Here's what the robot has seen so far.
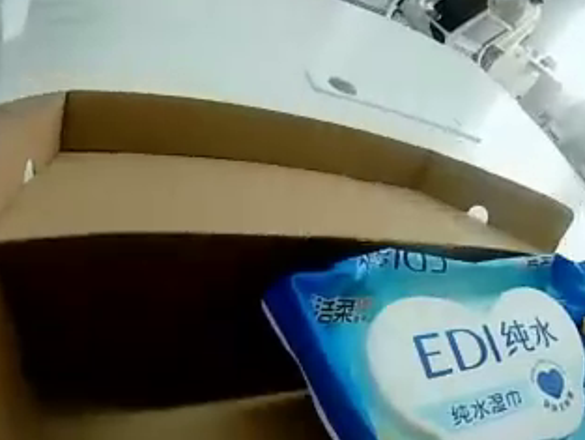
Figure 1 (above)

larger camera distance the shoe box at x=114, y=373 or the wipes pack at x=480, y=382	the shoe box
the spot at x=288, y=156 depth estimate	29 cm
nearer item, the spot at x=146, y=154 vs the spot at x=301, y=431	the spot at x=301, y=431
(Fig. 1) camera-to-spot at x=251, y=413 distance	17 cm
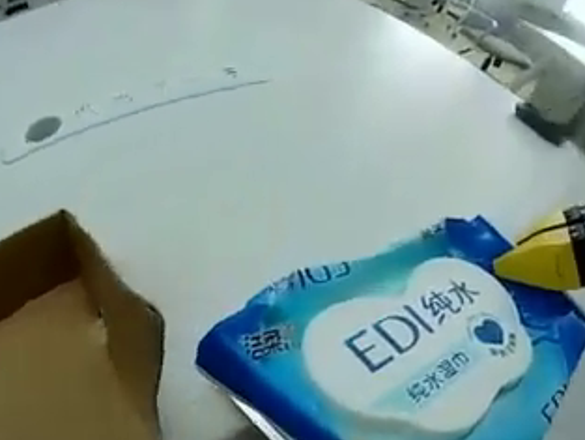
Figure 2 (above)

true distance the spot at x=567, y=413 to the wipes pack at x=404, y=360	18 cm
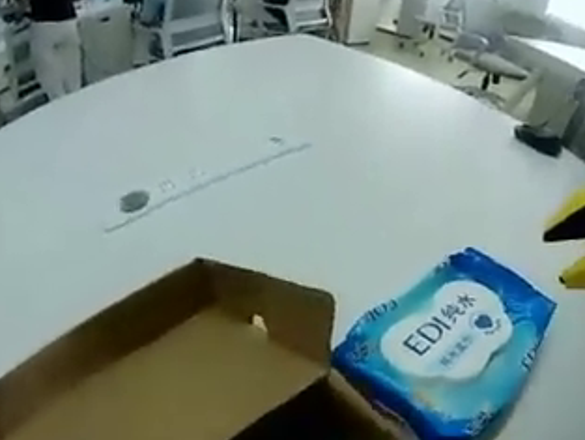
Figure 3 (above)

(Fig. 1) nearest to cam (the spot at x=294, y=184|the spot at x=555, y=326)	the spot at x=555, y=326
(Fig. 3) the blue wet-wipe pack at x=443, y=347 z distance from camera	25 cm
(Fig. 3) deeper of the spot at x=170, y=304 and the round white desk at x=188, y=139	the round white desk at x=188, y=139
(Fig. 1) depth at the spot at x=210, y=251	13 cm
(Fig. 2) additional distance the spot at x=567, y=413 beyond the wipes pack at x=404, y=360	7 cm
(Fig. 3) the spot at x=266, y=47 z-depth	98 cm
